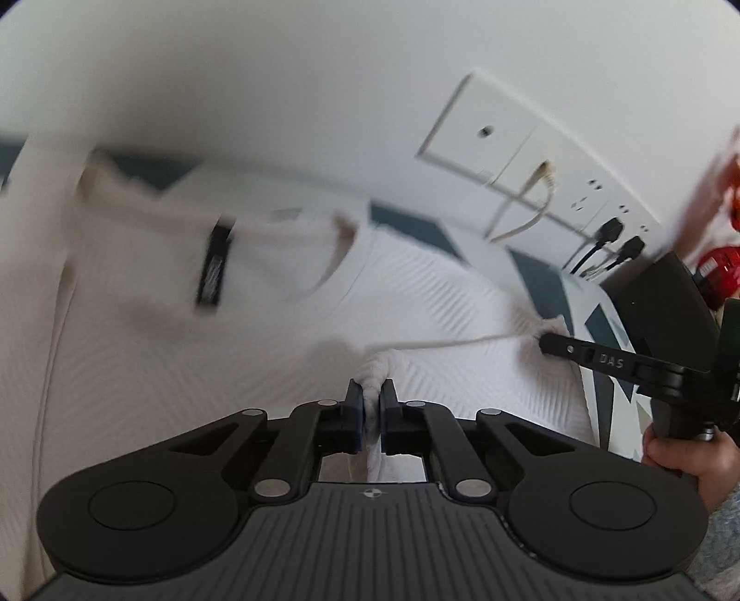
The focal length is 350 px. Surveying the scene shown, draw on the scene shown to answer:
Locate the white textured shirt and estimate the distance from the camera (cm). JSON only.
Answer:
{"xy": [287, 333], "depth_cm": 20.6}

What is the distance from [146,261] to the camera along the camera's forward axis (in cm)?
18.4

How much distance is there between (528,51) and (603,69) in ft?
0.32

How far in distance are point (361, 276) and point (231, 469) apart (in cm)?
19.1

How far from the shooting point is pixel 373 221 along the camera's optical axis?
318mm

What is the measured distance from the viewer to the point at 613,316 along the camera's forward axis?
0.48 m

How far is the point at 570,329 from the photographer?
0.38m

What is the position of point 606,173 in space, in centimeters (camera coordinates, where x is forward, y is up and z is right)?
(35.2, 17.3, 30.3)

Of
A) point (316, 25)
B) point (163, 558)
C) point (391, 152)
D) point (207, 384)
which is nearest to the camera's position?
point (163, 558)

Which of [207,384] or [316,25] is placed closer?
[207,384]

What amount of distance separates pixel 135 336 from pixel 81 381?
42mm

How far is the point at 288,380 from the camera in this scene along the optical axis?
0.19 m

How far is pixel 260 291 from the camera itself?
0.21m

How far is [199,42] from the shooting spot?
0.620ft

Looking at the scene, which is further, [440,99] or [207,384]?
[440,99]

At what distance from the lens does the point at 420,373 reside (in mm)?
212

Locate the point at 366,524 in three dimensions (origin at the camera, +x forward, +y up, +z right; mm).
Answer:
(51, -37, -1)

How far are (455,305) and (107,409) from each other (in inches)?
9.84
